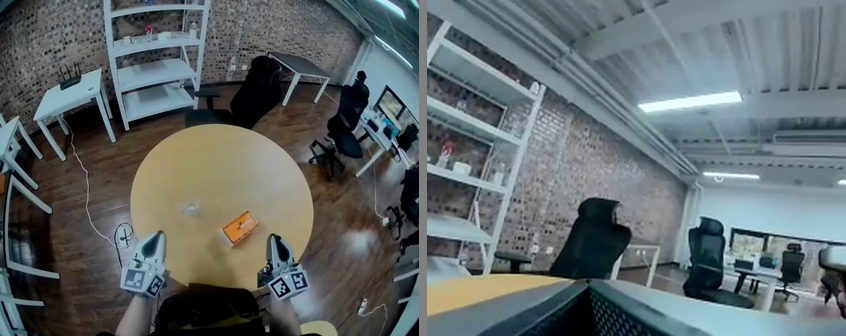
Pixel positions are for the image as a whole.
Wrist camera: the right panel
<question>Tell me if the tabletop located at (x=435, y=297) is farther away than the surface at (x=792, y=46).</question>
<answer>no</answer>
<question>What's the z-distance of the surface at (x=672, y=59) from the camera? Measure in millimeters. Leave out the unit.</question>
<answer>2607</answer>
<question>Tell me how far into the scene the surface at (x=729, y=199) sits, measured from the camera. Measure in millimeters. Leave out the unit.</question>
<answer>5653</answer>
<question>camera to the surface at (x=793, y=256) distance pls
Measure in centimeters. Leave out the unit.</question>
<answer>459.1</answer>
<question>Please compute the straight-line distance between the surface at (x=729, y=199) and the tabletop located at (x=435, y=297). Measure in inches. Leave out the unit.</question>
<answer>235.7</answer>
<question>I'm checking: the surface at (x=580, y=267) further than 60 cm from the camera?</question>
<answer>yes</answer>
